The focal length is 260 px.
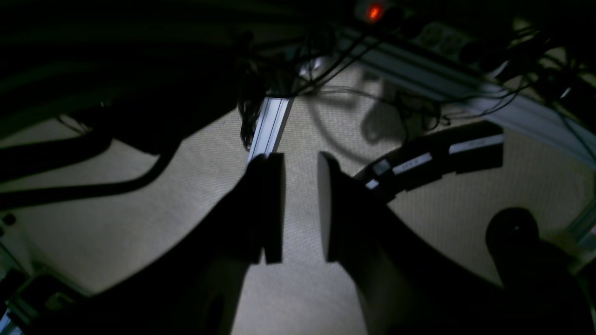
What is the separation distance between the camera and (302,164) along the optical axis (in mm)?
623

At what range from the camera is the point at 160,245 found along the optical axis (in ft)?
2.86
